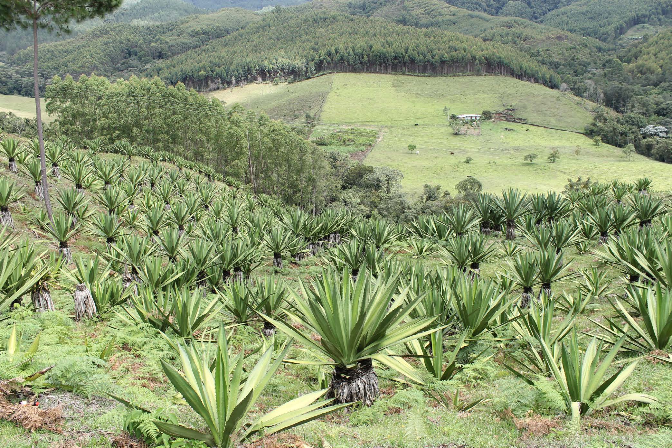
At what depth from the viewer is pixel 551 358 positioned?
142 inches

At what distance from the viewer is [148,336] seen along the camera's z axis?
5.54 m

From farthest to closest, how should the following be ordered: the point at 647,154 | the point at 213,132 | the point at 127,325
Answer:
the point at 647,154, the point at 213,132, the point at 127,325

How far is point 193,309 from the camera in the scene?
18.6 ft

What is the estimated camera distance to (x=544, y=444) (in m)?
2.89

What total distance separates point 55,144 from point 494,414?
2290 cm

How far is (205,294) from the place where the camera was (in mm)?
10000

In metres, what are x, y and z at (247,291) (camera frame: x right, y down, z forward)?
(-1.60, 1.21, 7.35)

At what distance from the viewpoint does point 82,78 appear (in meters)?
36.9

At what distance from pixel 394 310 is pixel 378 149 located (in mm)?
63880

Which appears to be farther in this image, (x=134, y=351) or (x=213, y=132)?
(x=213, y=132)

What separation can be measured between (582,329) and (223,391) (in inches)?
260

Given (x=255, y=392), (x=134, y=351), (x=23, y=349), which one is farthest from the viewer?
(x=134, y=351)

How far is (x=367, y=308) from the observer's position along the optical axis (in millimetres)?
3787

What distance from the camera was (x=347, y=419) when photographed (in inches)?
142

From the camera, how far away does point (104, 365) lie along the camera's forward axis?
4.19 metres

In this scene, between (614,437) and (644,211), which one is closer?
(614,437)

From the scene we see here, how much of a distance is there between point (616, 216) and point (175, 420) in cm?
1460

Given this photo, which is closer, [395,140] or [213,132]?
[213,132]

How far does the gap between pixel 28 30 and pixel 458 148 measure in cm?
6022

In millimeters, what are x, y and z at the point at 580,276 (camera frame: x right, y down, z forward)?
(6261, 1342, 10484)

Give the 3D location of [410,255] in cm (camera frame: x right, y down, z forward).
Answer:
(284, 119, 1566)

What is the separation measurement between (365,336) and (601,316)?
262 inches
